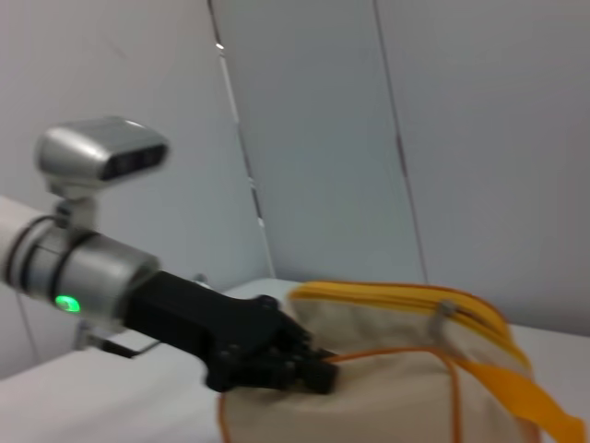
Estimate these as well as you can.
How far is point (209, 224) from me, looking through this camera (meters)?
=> 0.956 m
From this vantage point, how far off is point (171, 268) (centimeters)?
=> 92.5 cm
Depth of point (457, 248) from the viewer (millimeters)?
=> 647 mm
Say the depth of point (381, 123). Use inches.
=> 27.0 in
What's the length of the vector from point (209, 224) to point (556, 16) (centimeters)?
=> 63.2 cm
